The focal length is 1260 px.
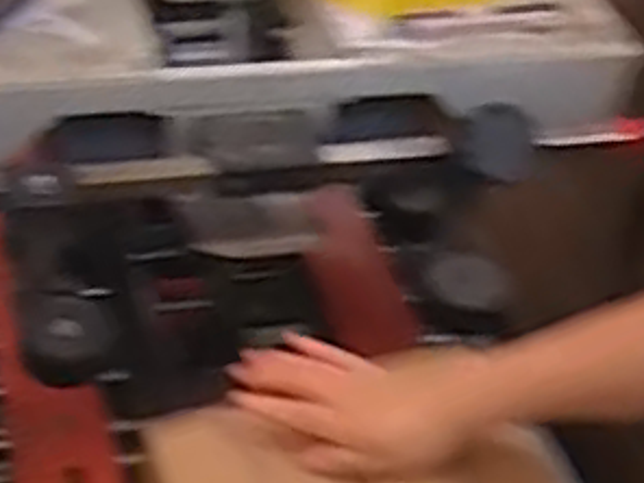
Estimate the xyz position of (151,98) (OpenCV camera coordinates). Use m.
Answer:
(-0.138, -0.115, 1.006)

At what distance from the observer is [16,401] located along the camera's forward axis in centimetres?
128.9

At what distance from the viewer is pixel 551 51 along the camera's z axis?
42.66 inches

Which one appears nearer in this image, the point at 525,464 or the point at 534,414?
the point at 534,414

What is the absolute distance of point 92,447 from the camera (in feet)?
3.93

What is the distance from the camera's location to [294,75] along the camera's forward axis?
1036mm

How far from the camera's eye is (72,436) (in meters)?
1.23

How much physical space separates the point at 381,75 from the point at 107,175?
24.9 centimetres

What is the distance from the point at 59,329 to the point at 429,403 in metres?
0.29

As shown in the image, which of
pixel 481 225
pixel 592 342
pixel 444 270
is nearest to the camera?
pixel 592 342

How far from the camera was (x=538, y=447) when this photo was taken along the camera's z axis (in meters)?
1.03

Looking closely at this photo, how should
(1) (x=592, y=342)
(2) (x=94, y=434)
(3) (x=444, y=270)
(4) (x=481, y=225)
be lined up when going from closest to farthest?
(1) (x=592, y=342) < (3) (x=444, y=270) < (2) (x=94, y=434) < (4) (x=481, y=225)

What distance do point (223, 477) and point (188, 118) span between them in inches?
11.96

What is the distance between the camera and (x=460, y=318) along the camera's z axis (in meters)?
1.05

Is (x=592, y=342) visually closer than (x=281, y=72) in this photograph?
Yes

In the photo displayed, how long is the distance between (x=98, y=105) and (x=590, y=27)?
43.0 cm

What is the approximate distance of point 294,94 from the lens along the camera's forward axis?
104.1cm

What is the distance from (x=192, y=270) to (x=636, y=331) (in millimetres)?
758

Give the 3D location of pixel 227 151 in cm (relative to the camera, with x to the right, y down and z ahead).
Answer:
(-7.5, -7.2, 99.7)

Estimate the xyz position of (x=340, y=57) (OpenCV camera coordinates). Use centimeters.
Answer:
(1.5, -15.4, 105.3)

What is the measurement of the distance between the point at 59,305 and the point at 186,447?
186mm

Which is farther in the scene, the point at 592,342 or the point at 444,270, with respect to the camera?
the point at 444,270

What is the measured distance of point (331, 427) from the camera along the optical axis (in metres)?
0.88
